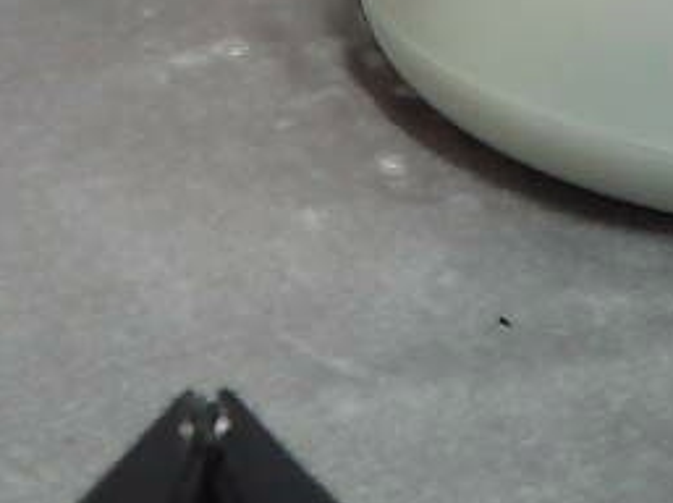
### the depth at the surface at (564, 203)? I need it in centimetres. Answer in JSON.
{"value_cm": 36.4}

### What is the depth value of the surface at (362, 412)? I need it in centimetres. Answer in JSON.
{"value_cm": 29.0}

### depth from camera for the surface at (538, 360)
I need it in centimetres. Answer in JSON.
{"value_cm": 30.9}

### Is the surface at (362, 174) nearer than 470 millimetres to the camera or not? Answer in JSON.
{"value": true}

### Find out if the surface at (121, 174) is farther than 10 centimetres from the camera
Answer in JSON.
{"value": true}

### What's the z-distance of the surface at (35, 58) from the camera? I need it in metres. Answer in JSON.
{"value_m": 0.424}

